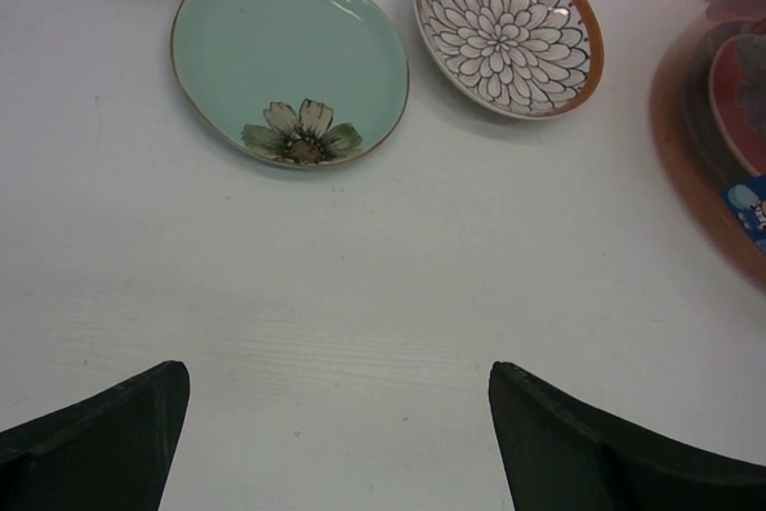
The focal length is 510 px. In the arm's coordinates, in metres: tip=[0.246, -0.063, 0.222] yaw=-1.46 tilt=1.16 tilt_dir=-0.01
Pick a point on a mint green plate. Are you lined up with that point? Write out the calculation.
Mint green plate: at (299, 80)
Where the gripper would land if lowered vertically: (261, 418)
Gap right in the image ≈ 0.017 m
Gap up in the image ≈ 0.277 m
Image right, in the arm's axes = (cos(yaw), sin(yaw)) = (cos(-1.46), sin(-1.46)) = (0.111, -0.994)
Image up, in the arm's axes = (-sin(yaw), cos(yaw)) = (0.994, 0.111)
Move = gap right × image right + gap up × image up = 0.017 × (0.111, -0.994) + 0.277 × (0.994, 0.111) = (0.277, 0.014) m
Target = tip + move = (0.246, -0.063) + (0.277, 0.014) = (0.523, -0.049) m
Length of the move = √(0.277² + 0.014²) = 0.277 m
Lined up (within 0.02 m)? 0.277 ≥ 0.02, so no
